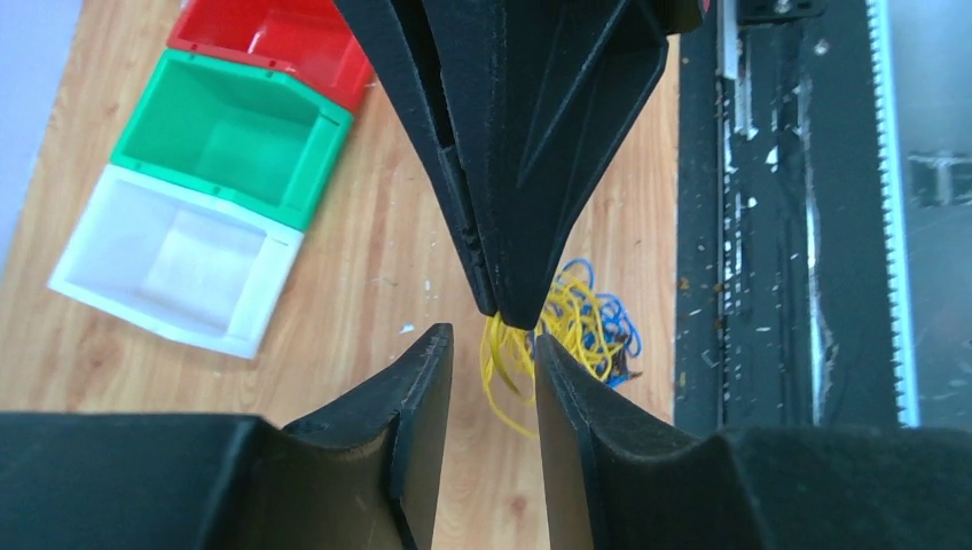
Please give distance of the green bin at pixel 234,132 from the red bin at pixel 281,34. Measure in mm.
121 mm
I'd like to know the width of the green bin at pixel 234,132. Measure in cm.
12.1 cm
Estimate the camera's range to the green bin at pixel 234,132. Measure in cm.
51.8 cm
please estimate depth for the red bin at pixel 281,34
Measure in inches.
21.1 in
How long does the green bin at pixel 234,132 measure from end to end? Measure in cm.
18.7 cm
